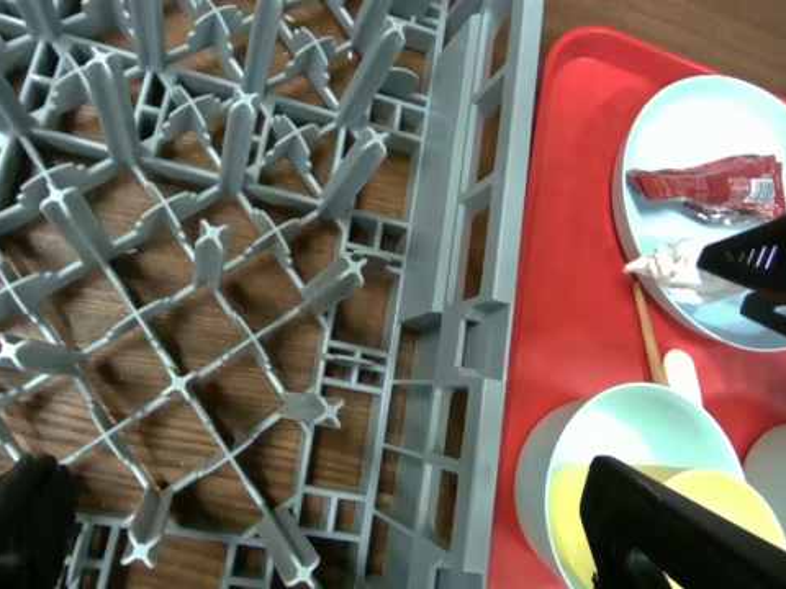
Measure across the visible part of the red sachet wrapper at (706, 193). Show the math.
Physical size: about 3.8 cm
Edge pixels: (704, 163), (709, 222)
Apparent size = sqrt((709 - 704)^2 + (222 - 163)^2) = 59 px
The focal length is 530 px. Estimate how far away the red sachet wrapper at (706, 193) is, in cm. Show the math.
Distance from the camera = focal length * physical size / apparent size = 530 * 3.8 / 59 = 34.1 cm
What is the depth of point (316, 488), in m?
0.256
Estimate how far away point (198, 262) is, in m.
0.211
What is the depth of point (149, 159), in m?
0.257
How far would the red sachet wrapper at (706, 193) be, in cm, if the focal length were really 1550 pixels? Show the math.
Distance from the camera = focal length * physical size / apparent size = 1550 * 3.8 / 59 = 99.8 cm
